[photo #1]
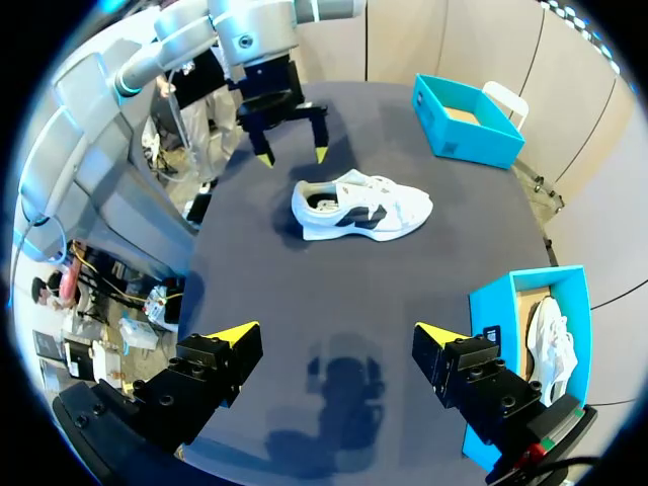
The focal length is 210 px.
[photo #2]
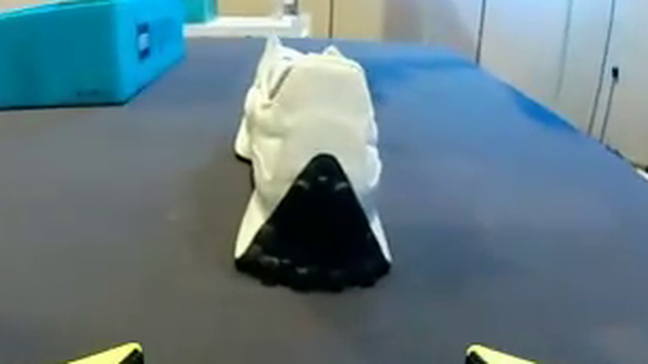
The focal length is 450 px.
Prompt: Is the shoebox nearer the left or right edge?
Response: Left.

